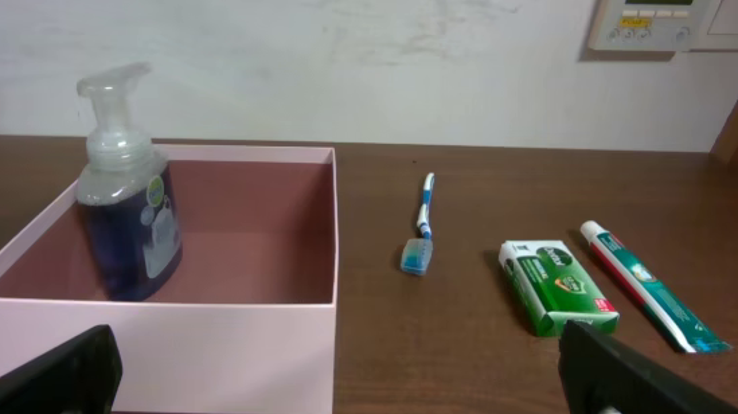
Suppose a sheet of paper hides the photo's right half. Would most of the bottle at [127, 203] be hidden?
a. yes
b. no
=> b
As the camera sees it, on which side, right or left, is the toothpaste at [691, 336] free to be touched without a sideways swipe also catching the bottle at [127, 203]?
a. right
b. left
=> a
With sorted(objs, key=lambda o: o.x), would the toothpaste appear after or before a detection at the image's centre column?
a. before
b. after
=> b
